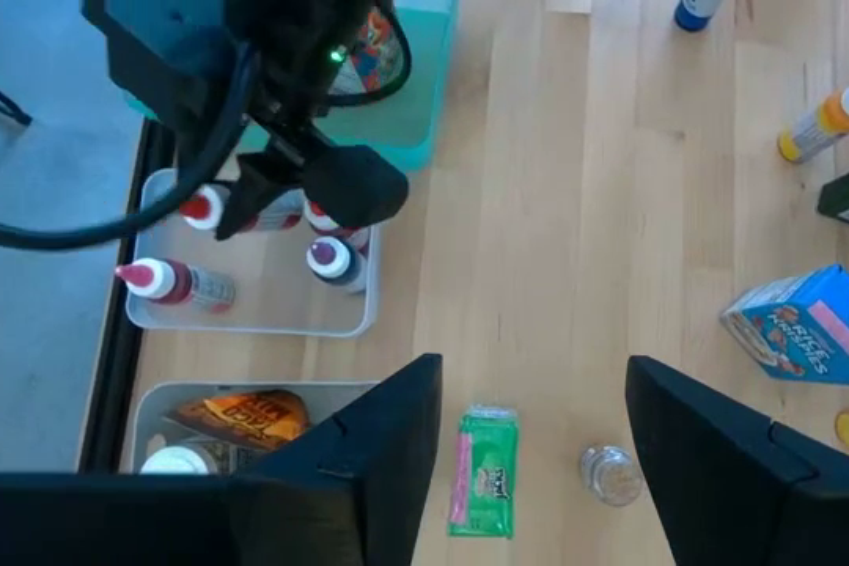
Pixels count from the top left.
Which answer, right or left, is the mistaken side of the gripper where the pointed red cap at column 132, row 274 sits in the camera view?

Right

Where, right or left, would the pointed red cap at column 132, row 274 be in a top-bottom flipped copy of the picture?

Left

